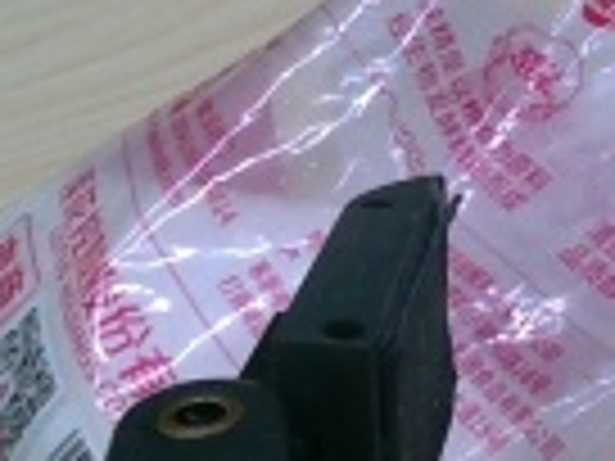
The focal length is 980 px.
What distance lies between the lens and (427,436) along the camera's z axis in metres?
0.09

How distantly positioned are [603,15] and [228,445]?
0.13m

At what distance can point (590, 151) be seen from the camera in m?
0.17

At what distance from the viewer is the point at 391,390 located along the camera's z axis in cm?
8.0

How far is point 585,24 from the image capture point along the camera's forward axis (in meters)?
0.18

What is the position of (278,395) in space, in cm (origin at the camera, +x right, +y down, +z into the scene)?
(-0.2, 1.3, 8.0)

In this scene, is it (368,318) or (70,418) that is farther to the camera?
(70,418)

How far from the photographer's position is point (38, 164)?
0.27 metres

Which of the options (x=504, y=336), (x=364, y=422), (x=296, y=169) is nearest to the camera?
(x=364, y=422)

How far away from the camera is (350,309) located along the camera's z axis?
0.276 ft

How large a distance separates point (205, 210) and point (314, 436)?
0.297 feet

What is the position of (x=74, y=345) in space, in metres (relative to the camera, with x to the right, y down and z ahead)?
(-0.034, 0.018, 0.162)

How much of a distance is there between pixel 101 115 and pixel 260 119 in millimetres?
114

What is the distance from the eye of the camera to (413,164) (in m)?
0.17

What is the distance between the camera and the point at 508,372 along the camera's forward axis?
0.14 metres

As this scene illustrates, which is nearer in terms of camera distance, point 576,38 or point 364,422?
point 364,422

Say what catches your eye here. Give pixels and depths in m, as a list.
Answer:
- plastic packet (508, 196): 0.166 m

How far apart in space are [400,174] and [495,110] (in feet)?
0.07
